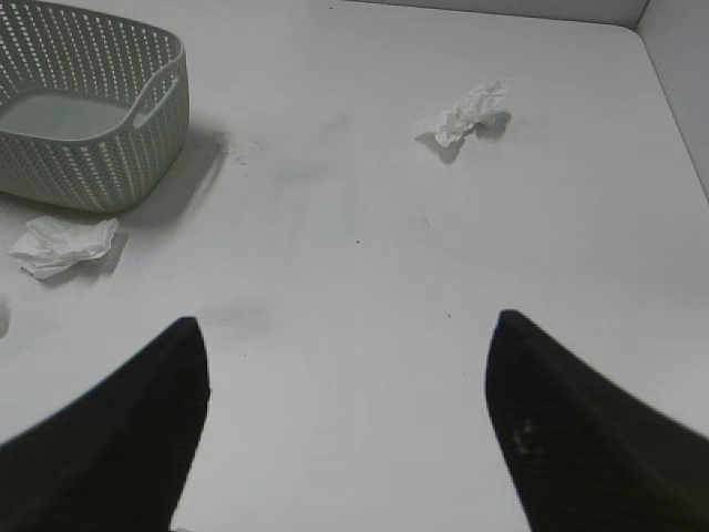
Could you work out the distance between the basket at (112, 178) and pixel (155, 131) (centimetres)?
5.0 cm.
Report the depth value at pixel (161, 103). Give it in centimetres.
42.8 cm.
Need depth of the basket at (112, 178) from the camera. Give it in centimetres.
42.3 cm.
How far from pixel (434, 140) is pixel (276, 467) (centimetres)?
32.6 cm.
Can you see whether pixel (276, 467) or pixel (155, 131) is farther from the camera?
Pixel (155, 131).
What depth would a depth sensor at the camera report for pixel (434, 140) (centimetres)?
52.2 cm.
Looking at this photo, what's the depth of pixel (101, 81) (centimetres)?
54.4 cm.
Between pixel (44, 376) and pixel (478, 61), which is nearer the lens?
Pixel (44, 376).
